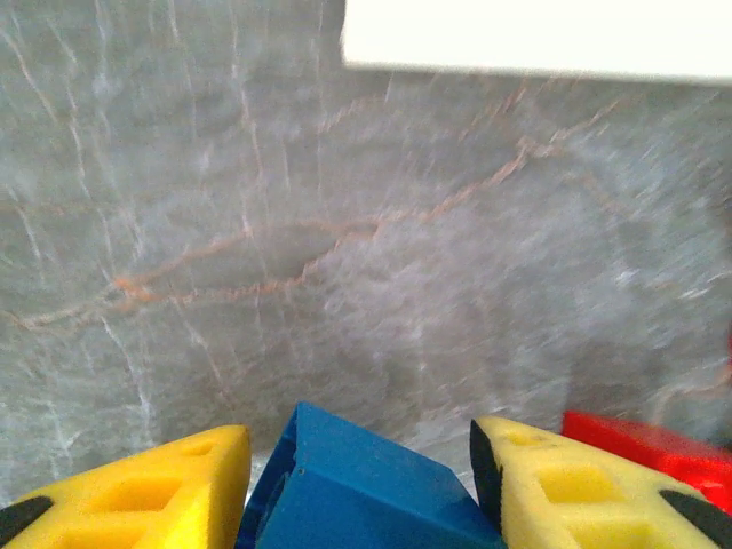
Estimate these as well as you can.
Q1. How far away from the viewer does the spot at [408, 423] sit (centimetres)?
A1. 13.3

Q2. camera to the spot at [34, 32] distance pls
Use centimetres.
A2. 11.9

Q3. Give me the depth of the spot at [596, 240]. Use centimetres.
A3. 14.5

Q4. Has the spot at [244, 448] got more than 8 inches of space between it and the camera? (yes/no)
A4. No

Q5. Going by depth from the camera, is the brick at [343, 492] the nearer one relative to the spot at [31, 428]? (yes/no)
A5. Yes

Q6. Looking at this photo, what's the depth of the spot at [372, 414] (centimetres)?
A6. 13.1

